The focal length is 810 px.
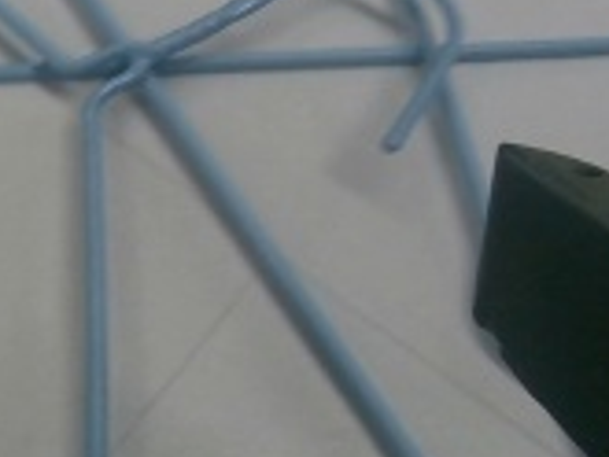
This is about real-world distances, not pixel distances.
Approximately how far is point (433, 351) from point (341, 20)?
0.097m

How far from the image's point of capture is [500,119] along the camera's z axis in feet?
0.758

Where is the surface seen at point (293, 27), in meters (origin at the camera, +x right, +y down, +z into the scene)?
(-0.003, -0.057, 0.230)

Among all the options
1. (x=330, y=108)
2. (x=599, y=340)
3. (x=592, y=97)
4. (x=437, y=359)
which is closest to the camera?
(x=599, y=340)

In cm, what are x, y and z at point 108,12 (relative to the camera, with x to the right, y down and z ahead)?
(-5.5, -6.1, 21.7)

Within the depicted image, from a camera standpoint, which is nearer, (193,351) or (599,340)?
(599,340)

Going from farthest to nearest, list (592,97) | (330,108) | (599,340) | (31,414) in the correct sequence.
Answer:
(592,97) → (330,108) → (31,414) → (599,340)

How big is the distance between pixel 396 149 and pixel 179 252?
65mm

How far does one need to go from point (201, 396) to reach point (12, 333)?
4.5 cm

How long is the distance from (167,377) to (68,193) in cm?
5.2

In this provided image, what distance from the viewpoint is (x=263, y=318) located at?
191mm

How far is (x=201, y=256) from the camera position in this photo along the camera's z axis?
19.4 centimetres

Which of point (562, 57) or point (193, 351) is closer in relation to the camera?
point (193, 351)

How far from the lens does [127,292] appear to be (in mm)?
186

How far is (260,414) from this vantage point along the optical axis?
182 mm

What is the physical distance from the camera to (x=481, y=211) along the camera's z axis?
21.7 centimetres

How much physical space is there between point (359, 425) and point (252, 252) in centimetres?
4.6

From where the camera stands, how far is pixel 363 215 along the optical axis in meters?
0.209

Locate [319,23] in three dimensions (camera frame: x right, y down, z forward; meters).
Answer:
(0.004, -0.059, 0.233)

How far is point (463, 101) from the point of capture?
23.1 cm

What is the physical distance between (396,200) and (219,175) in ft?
0.149

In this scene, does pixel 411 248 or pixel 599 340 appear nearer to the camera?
pixel 599 340

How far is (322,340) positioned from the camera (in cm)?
19.3
